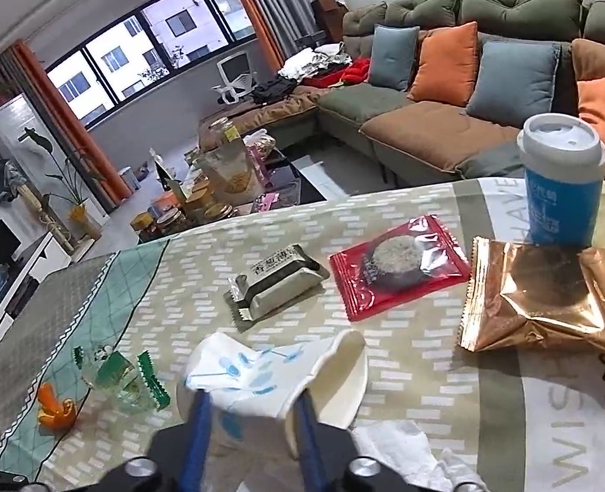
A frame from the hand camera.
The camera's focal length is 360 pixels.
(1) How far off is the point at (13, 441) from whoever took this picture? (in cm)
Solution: 19.8cm
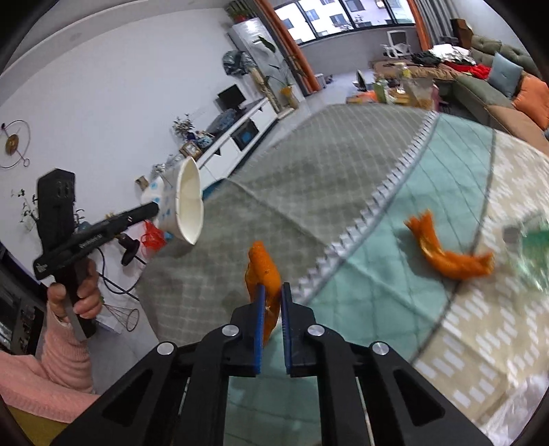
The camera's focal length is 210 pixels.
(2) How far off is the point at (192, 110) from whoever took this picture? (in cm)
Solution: 189.0cm
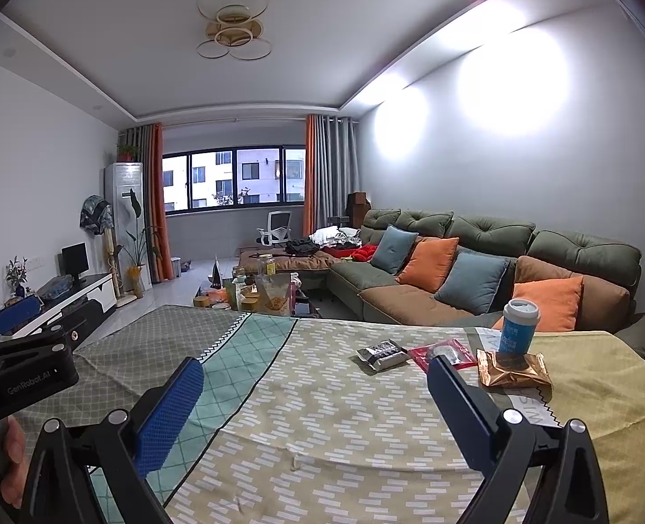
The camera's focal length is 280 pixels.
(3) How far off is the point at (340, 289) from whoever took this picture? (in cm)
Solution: 220.1cm
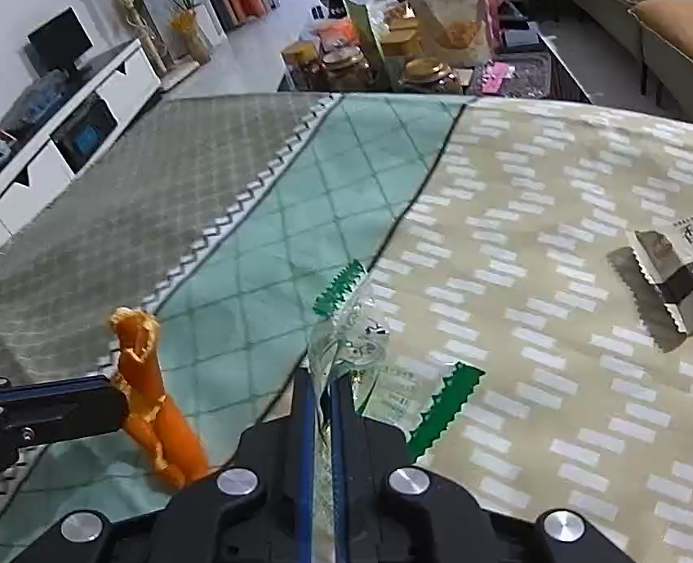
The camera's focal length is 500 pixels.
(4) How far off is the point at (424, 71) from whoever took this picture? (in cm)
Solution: 82.5cm
